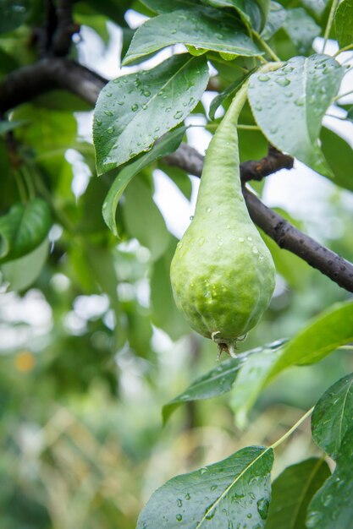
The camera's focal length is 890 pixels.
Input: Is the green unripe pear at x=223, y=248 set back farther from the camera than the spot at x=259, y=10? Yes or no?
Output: no
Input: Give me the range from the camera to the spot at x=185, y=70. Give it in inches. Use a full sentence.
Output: From the lens, the spot at x=185, y=70 is about 14.3 in away.
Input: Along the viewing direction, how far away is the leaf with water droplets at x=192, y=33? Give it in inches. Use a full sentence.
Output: The z-distance from the camera to the leaf with water droplets at x=192, y=33 is 14.1 in.
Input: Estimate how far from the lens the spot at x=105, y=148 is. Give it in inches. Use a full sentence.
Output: The camera sees the spot at x=105, y=148 at a depth of 13.4 in.
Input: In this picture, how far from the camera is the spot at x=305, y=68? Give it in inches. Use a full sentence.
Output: The picture puts the spot at x=305, y=68 at a depth of 12.8 in.
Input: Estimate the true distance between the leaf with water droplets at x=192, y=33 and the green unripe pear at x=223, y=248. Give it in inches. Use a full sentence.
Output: The 3D distance between the leaf with water droplets at x=192, y=33 and the green unripe pear at x=223, y=248 comes to 3.7 in.
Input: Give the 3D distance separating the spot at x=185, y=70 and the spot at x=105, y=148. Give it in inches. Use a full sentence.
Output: The distance separating the spot at x=185, y=70 and the spot at x=105, y=148 is roughly 2.0 in.
